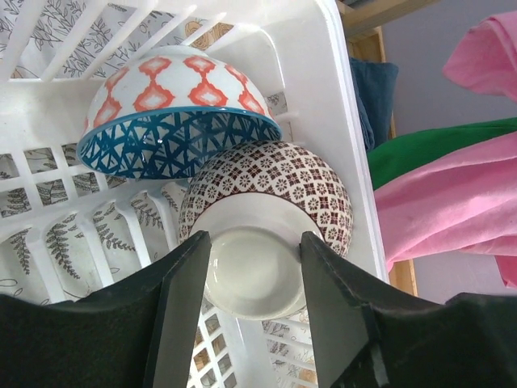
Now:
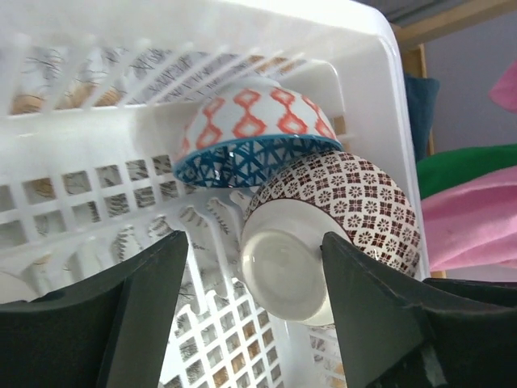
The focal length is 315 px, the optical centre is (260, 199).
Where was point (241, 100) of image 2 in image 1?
[147, 68]
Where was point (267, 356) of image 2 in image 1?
[219, 364]
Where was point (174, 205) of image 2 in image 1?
[92, 201]
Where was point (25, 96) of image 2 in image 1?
out of view
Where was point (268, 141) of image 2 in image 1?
[204, 125]
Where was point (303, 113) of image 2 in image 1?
[223, 83]
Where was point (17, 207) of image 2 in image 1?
out of view
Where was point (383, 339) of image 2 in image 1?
on the gripper
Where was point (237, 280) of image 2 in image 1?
hidden
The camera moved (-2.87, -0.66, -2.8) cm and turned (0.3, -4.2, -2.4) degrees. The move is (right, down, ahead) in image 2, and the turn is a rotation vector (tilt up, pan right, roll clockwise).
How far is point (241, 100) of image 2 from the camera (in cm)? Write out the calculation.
Same point in image 1: (147, 68)
Lens distortion: small
With the camera's turn undone = (147, 68) rotated by (-0.3, 4.2, 2.4) degrees = (178, 69)
Disparity in x = 178 - 241 = -63 px
Pixels from centre = 178 - 260 = -82 px
Depth = (focal length * move right - pixels from centre * move ahead) / disparity = (315 * (-2.87) - (-82) * (-2.8)) / (-63) = (-904.05 - 229.6) / (-63) = -1133.65 / (-63) = 18.0 cm
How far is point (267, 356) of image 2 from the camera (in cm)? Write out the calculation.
Same point in image 1: (219, 364)
Lens distortion: small
With the camera's turn undone = (219, 364) rotated by (-0.3, 4.2, 2.4) degrees = (235, 363)
Disparity in x = 235 - 267 = -32 px
Pixels from centre = 235 - 260 = -25 px
Depth = (focal length * move right - pixels from centre * move ahead) / disparity = (315 * (-2.87) - (-25) * (-2.8)) / (-32) = (-904.05 - 70) / (-32) = -974.05 / (-32) = 30.4 cm
